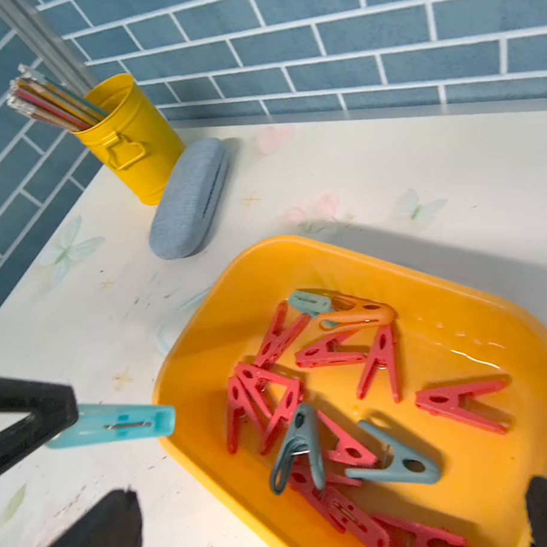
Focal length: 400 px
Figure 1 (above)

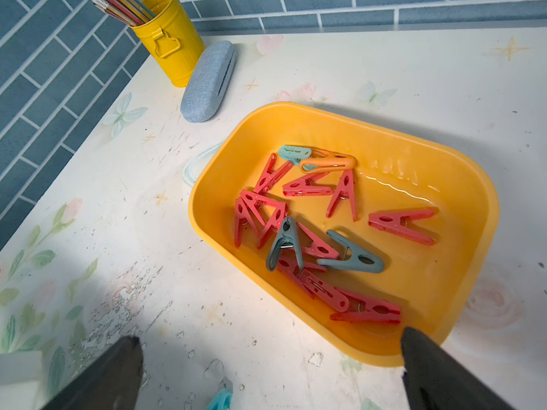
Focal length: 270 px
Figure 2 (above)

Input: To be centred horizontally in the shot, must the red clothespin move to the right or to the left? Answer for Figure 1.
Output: Left.
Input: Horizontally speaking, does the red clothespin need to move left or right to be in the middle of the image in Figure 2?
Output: Left.
